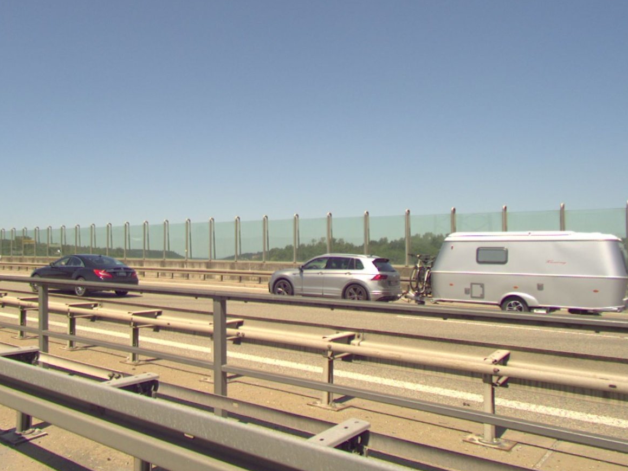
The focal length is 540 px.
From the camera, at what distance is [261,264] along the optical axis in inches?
1156

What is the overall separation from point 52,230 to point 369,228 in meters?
27.6

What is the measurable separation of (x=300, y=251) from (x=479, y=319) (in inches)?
554

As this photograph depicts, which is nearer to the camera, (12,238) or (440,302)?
(440,302)

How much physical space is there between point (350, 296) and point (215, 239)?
634 inches

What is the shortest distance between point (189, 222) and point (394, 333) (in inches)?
907

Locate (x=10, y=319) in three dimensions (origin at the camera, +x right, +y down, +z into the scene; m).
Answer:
(-6.47, 1.76, 10.71)

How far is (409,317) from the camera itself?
14776 mm

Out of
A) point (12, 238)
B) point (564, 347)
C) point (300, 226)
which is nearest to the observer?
point (564, 347)

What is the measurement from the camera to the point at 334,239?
2691cm

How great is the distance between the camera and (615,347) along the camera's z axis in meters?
10.5

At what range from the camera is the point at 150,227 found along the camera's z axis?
34613 millimetres

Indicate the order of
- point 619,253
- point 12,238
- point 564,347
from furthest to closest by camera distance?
point 12,238 → point 619,253 → point 564,347

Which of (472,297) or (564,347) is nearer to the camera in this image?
(564,347)

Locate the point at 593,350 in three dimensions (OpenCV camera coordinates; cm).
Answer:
(462, 188, 1001)

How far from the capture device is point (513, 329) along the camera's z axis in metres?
12.7

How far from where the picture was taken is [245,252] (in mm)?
30402

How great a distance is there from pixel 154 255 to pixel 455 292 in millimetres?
23252

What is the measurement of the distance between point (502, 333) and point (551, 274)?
3.06 meters

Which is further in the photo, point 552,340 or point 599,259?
point 599,259

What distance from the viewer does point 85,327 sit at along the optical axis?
10.0 metres

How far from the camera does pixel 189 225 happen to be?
32.2 metres

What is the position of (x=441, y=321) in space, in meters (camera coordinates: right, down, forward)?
(3.07, 2.06, 13.97)
